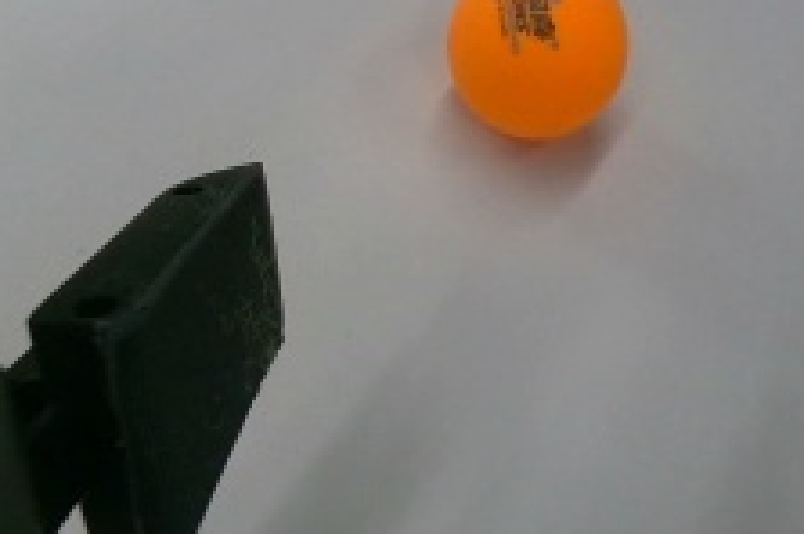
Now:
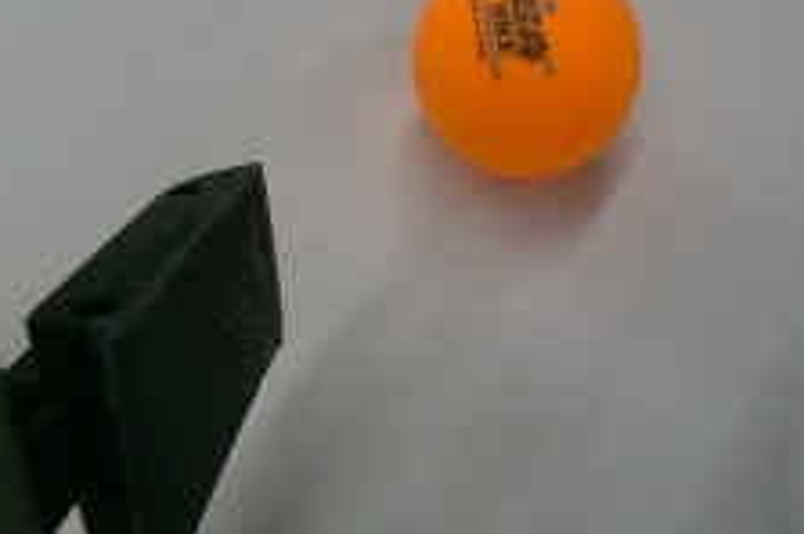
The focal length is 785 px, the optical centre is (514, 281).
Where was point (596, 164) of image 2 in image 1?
[593, 130]
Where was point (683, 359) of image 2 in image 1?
[662, 287]
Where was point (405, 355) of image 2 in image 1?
[438, 275]
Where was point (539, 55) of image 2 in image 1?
[548, 35]
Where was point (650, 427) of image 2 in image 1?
[635, 338]
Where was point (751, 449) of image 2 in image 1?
[717, 357]
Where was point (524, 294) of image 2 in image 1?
[534, 232]
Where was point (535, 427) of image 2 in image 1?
[542, 334]
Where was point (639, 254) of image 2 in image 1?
[627, 205]
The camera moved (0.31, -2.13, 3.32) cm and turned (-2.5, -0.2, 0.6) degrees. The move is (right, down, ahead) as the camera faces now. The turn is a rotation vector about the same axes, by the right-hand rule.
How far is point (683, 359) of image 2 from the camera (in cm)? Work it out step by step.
Same point in image 1: (662, 287)
Lens distortion: small
Corrected for the turn = (662, 287) rotated by (2.5, 0.2, -0.6) degrees = (665, 251)
Disparity in y = 251 - 359 = -108 px
Pixels from centre = 251 - 281 = -30 px
Depth = (focal length × move down - pixels from centre × move ahead) / disparity = (785 × (-2.13) - (-30) × 3.32) / (-108) = (-1672.05 - (-99.6)) / (-108) = -1572.45 / (-108) = 14.6 cm
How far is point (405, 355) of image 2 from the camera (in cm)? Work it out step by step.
Same point in image 1: (438, 275)
Lens distortion: small
Corrected for the turn = (438, 275) rotated by (2.5, 0.2, -0.6) degrees = (440, 242)
Disparity in y = 242 - 355 = -113 px
Pixels from centre = 242 - 281 = -39 px
Depth = (focal length × move down - pixels from centre × move ahead) / disparity = (785 × (-2.13) - (-39) × 3.32) / (-113) = (-1672.05 - (-129.48)) / (-113) = -1542.57 / (-113) = 13.7 cm
